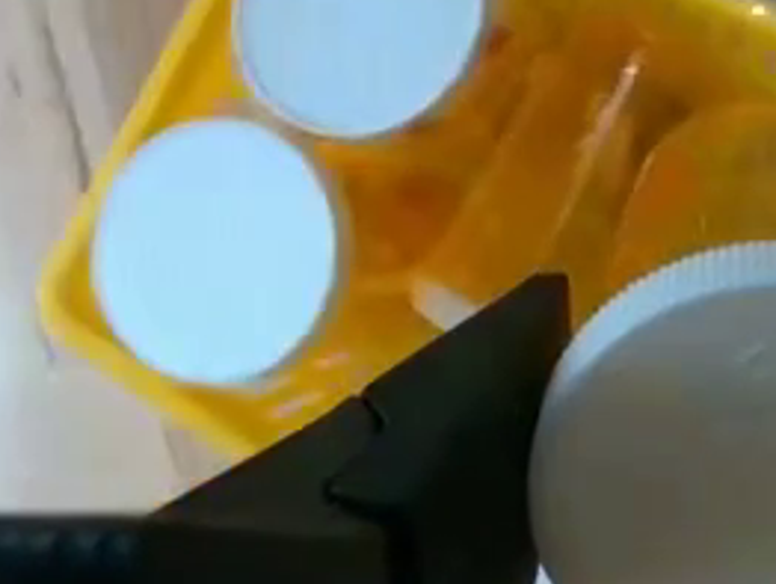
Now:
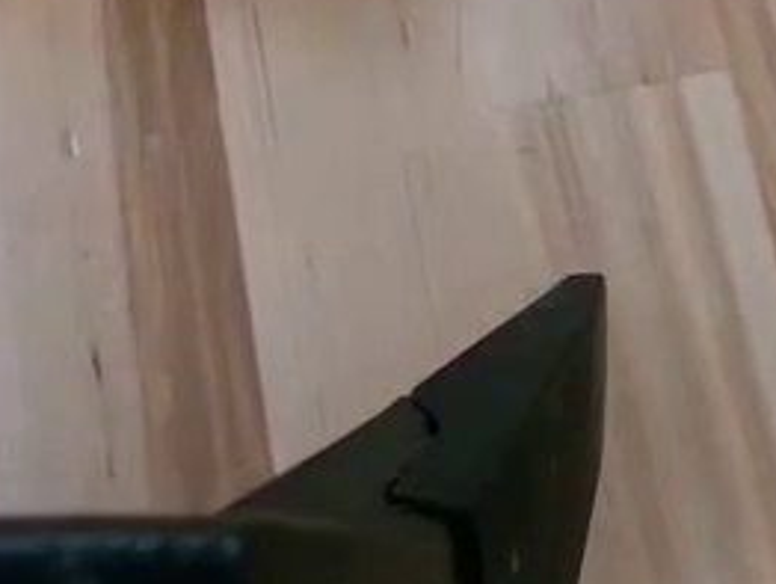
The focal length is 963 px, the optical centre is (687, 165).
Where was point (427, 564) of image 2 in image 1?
on the gripper
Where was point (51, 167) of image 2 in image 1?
out of view
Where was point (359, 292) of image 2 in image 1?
out of view
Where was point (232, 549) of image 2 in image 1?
on the gripper
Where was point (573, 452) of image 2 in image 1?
on the gripper
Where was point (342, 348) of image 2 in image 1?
out of view
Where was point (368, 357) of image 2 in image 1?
out of view
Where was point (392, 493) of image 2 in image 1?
on the gripper
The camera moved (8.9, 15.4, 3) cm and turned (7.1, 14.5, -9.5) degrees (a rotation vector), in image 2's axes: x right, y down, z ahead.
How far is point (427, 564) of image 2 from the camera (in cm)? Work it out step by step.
In image 1: it moves with the camera, so can't triangulate
Estimated depth: about 5.3 cm
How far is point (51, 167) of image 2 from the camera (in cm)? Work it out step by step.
In image 1: out of view, so can't triangulate
Estimated depth: about 15.7 cm
